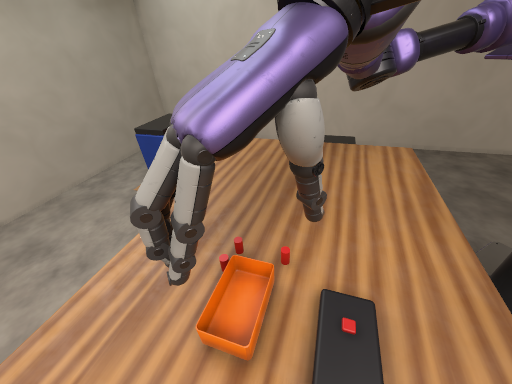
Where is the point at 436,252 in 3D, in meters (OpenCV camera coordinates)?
(0.400, 0.134, 0.483)

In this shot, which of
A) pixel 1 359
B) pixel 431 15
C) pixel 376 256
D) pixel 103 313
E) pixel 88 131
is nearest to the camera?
pixel 103 313

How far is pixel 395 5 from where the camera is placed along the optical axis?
0.595 feet

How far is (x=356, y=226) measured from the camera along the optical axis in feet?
1.851

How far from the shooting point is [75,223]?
1911 millimetres

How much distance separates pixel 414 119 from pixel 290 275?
294.4cm

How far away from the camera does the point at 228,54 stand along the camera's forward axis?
2816 millimetres

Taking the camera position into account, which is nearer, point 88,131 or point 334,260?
point 334,260

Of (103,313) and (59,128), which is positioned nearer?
(103,313)

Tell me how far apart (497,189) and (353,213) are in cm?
232.0

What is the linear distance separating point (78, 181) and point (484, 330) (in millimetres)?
3228

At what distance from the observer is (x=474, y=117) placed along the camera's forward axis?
2.376 metres

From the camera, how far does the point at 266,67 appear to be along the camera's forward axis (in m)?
0.169

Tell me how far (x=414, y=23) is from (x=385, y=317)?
287.5 cm

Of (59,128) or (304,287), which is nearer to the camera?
(304,287)

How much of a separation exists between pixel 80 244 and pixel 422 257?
6.983ft

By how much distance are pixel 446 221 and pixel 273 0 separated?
283.4cm

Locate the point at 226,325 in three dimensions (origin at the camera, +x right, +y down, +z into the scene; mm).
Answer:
(-51, 233, 381)

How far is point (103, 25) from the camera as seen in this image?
2524mm

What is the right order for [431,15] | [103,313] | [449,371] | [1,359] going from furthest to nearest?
1. [431,15]
2. [1,359]
3. [103,313]
4. [449,371]

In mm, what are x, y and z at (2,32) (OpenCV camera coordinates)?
(-2078, -1307, 1789)

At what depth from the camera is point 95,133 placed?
2599mm

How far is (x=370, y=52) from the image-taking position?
33.4 cm
